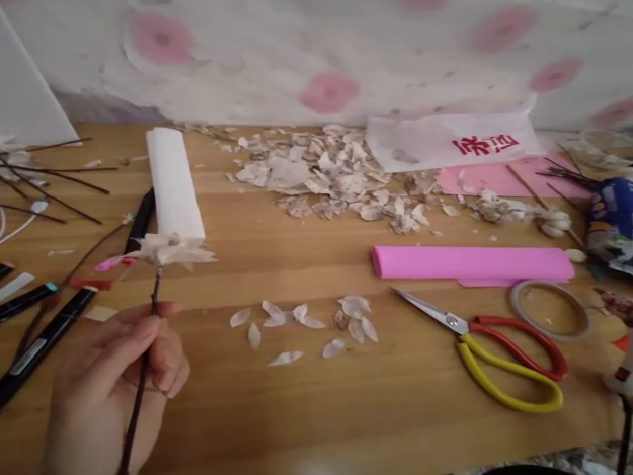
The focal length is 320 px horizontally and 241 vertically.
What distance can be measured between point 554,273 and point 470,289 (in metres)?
0.120

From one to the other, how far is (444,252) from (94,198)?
448mm

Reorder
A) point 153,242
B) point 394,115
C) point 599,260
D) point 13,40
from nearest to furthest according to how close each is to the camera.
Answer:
point 153,242 < point 13,40 < point 599,260 < point 394,115

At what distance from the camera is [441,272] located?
1.328ft

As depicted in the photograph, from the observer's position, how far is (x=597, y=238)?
0.458 meters

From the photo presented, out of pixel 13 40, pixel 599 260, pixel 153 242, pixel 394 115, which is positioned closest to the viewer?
pixel 153 242

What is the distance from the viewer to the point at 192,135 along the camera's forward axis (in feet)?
1.591

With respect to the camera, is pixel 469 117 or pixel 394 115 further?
pixel 394 115

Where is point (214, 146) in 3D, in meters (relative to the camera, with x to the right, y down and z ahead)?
(-0.161, -0.189, 0.477)

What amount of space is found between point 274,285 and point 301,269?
1.57 inches

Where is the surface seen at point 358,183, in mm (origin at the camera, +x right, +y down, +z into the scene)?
(60, -105, 455)

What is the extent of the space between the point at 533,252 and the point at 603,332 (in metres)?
0.129

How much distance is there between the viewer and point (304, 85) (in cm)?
46.6

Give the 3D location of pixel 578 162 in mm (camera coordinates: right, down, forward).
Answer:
(477, -183, 594)

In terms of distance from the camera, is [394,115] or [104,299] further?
[394,115]

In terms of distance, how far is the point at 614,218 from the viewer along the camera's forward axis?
17.98 inches

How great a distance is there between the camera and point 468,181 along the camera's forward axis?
0.525 meters

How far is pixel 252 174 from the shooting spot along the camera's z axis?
17.58 inches

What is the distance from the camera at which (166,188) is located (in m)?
0.388

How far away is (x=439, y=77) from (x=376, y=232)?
357 mm

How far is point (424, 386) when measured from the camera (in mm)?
335

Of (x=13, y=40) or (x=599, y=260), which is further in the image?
(x=599, y=260)

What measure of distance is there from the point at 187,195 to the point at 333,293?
0.238 meters
